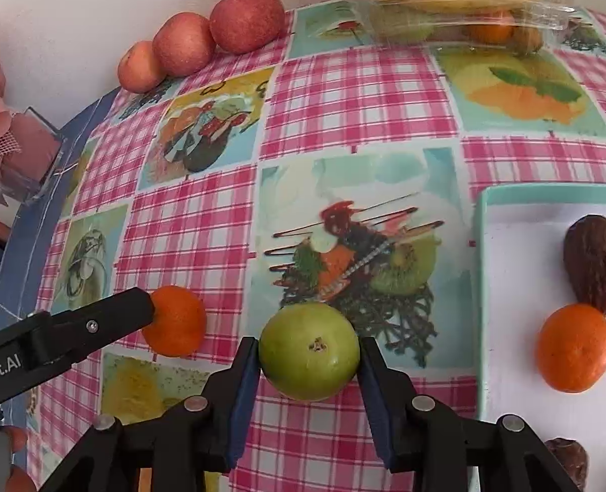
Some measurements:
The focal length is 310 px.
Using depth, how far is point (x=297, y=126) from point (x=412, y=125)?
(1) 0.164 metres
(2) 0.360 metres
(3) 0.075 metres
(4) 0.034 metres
3
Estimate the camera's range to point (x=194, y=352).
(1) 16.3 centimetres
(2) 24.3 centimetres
1
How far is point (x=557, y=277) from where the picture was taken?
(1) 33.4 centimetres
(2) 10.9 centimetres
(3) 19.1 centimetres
2
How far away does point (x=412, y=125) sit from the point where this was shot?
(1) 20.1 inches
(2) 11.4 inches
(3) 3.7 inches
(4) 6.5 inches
4
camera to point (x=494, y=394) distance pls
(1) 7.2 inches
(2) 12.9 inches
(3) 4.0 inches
3
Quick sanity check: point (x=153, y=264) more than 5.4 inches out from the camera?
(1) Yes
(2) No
1
